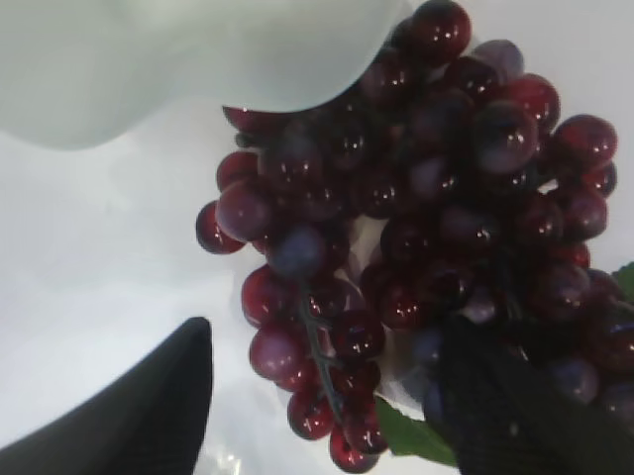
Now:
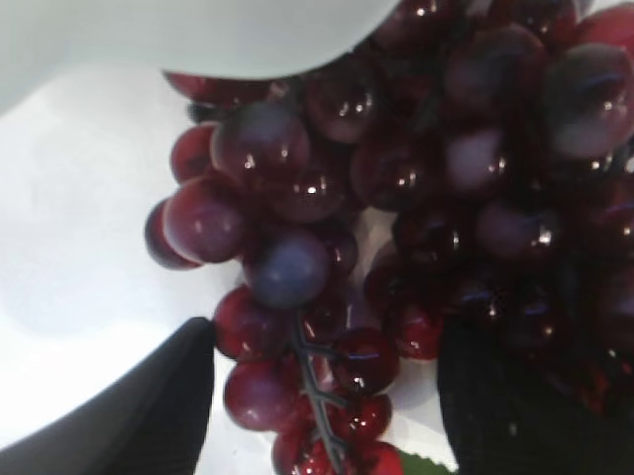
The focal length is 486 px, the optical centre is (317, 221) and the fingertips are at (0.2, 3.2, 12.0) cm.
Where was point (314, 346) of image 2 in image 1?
[318, 319]
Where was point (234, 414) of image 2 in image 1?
[257, 364]
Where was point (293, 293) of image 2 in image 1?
[301, 268]
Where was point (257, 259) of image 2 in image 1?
[276, 244]
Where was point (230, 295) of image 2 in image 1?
[255, 272]
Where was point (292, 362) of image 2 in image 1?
[301, 330]
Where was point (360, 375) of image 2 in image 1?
[356, 344]
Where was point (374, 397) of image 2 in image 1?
[367, 362]
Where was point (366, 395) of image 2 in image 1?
[360, 359]
